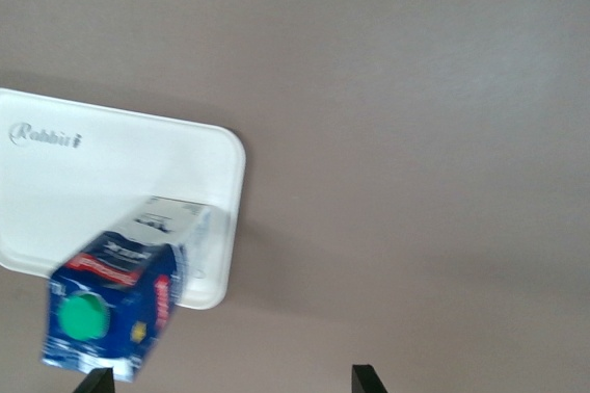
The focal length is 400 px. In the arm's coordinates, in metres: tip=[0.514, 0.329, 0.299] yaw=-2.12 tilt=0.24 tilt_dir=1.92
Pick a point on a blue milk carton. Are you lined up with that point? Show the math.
Blue milk carton: at (115, 292)
Going straight down, the gripper lands at: (288, 199)
Error right in the picture ~ -0.106 m
Error up in the picture ~ -0.023 m
Picture right, in the arm's axes = (cos(yaw), sin(yaw)) = (cos(-2.12), sin(-2.12)) = (-0.522, -0.853)
Picture up, in the arm's axes = (-sin(yaw), cos(yaw)) = (0.853, -0.522)
Move = error right * picture right + error up * picture up = -0.106 * (-0.522, -0.853) + (-0.023) * (0.853, -0.522) = (0.036, 0.102) m
New position = tip + move = (0.514, 0.329) + (0.036, 0.102) = (0.550, 0.431) m
Length of the move = sqrt(0.036**2 + 0.102**2) = 0.108 m
Lined up (within 0.02 m)? 0.108 >= 0.02, so no
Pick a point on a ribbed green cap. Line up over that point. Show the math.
Ribbed green cap: at (83, 312)
Going straight down, the gripper lands at: (288, 199)
Error right in the picture ~ -0.123 m
Error up in the picture ~ -0.031 m
Picture right, in the arm's axes = (cos(yaw), sin(yaw)) = (cos(-2.12), sin(-2.12)) = (-0.522, -0.853)
Picture up, in the arm's axes = (-sin(yaw), cos(yaw)) = (0.853, -0.522)
Move = error right * picture right + error up * picture up = -0.123 * (-0.522, -0.853) + (-0.031) * (0.853, -0.522) = (0.038, 0.121) m
New position = tip + move = (0.514, 0.329) + (0.038, 0.121) = (0.552, 0.450) m
Length of the move = sqrt(0.038**2 + 0.121**2) = 0.127 m
Lined up before the move (within 0.02 m)? 0.127 >= 0.02, so no
